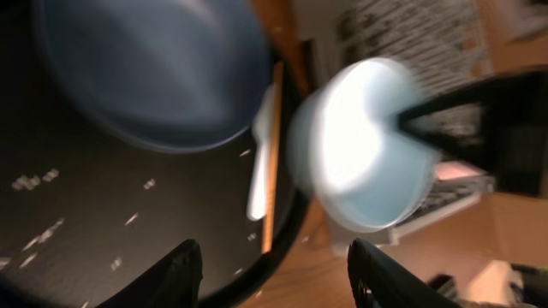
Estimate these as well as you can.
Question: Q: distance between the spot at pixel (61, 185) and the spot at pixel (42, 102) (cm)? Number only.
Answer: 7.0

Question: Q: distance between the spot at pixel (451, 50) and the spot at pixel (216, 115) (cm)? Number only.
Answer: 59.0

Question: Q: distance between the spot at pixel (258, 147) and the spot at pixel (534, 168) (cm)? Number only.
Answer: 25.2

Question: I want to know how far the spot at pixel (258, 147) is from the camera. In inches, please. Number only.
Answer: 13.5

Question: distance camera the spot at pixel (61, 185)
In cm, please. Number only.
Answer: 22.5

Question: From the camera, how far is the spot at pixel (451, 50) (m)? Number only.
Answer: 0.623

